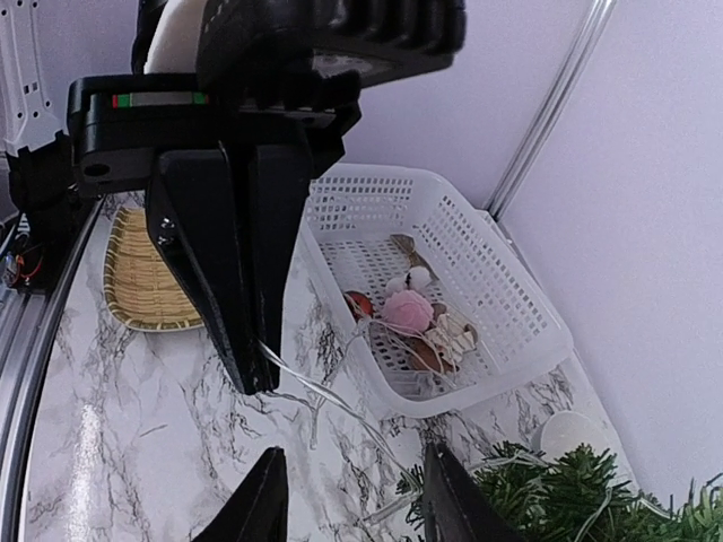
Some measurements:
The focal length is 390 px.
Measured in 3D, the distance from point 485,136 to point 184,473 is 0.70 m.
Relative to the camera, point 476,453 sits at a depth of 0.38 m.
By my estimate, point 109,116 is 0.09 m from the camera.
Point 184,473 sits 0.29 m from the camera.
The z-distance from the camera to point 485,136 is 0.68 m.
From the lens, point 140,128 is about 0.09 m away.
The estimated depth of point 430,151 from the camera is 0.69 m.
